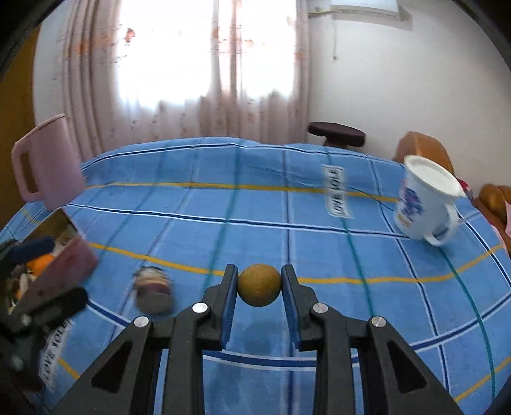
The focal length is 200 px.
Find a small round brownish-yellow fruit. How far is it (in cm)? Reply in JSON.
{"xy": [259, 284], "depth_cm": 10.4}
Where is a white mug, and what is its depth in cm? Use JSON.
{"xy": [421, 200], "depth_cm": 18.0}
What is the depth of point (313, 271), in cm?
18.1
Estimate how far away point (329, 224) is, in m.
0.239
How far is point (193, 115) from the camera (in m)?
1.112
